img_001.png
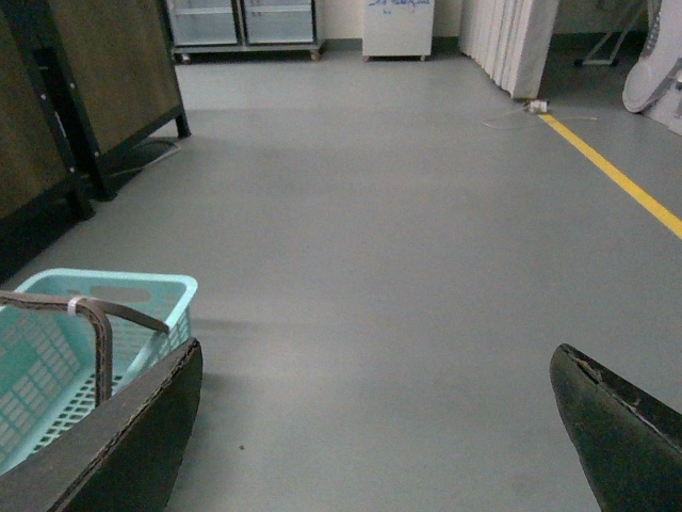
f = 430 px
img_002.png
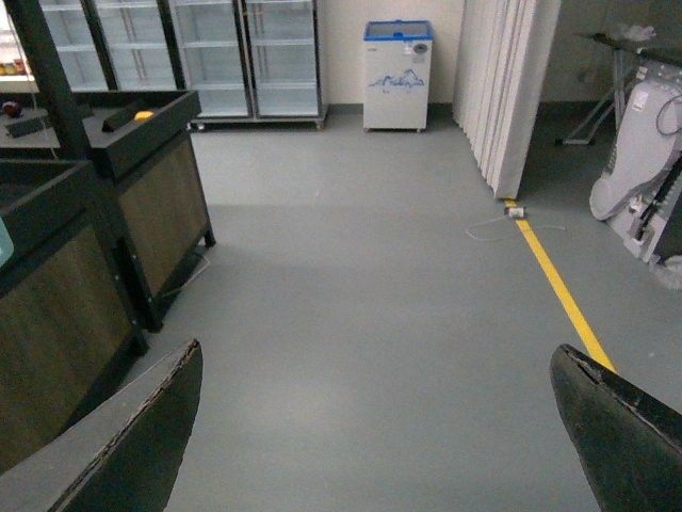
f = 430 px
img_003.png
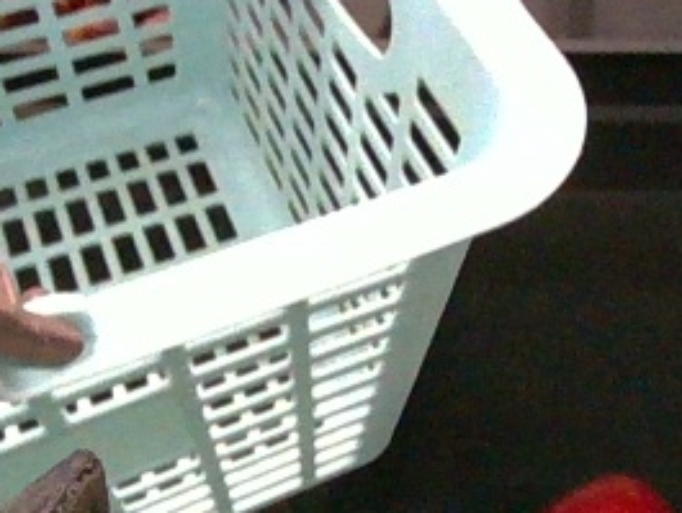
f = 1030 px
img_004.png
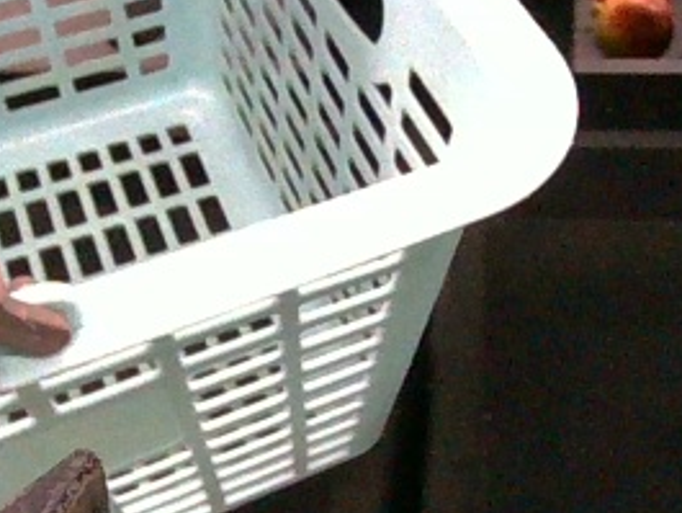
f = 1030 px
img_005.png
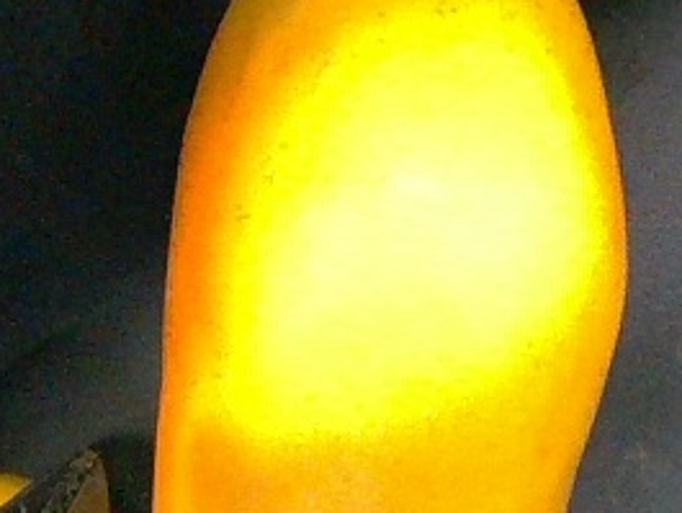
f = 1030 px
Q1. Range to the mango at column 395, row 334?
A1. 11.2 cm

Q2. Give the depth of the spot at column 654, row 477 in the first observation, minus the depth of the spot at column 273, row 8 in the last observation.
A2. -5.0 cm

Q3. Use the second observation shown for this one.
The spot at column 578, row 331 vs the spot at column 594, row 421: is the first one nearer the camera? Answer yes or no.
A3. no

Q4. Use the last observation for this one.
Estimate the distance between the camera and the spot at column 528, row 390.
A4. 11.3 cm

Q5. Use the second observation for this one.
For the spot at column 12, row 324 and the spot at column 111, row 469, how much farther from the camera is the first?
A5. 86.2 cm

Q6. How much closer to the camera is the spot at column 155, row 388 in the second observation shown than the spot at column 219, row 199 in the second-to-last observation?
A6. 37.5 cm

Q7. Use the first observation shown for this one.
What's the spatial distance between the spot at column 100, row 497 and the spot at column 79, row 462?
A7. 0.7 cm

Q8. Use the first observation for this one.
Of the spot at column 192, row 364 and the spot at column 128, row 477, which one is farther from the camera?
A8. the spot at column 192, row 364

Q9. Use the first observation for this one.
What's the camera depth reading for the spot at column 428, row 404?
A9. 69.5 cm

